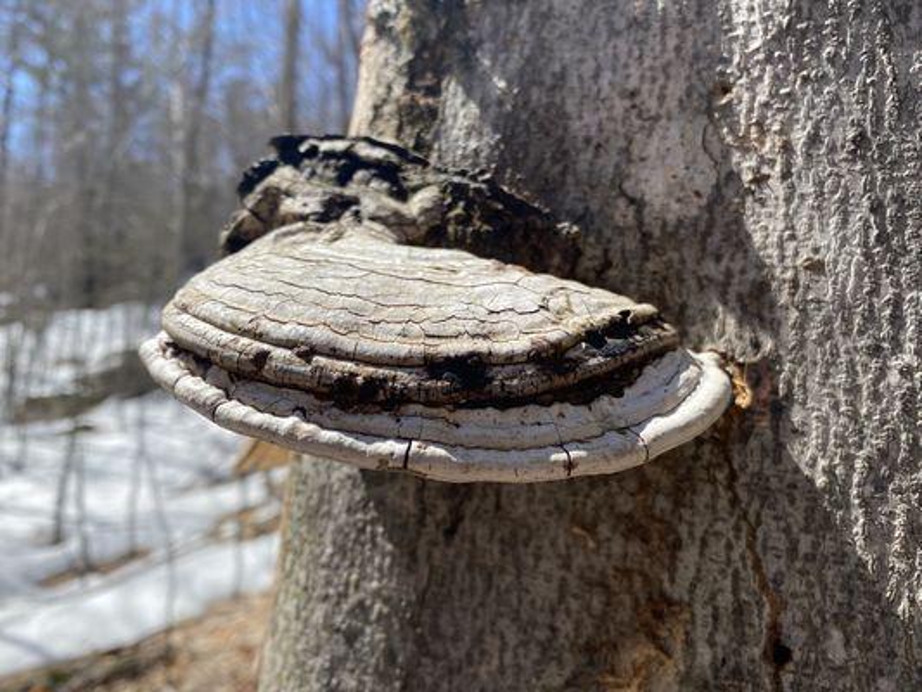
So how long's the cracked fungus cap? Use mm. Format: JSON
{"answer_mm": 185}
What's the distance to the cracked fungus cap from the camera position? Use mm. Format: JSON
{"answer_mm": 334}
